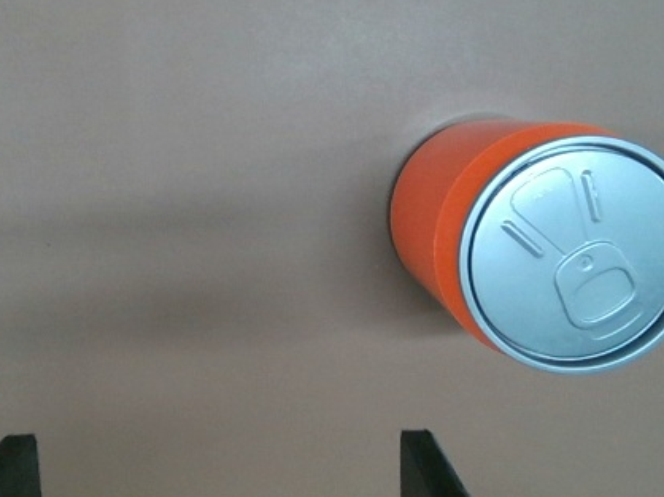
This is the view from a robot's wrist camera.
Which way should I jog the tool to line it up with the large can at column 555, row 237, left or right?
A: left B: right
B
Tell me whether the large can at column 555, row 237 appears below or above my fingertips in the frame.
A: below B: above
B
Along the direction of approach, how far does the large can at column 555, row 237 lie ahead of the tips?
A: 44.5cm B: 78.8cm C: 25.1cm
C
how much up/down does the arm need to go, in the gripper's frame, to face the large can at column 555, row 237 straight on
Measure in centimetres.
Up 1.7cm.
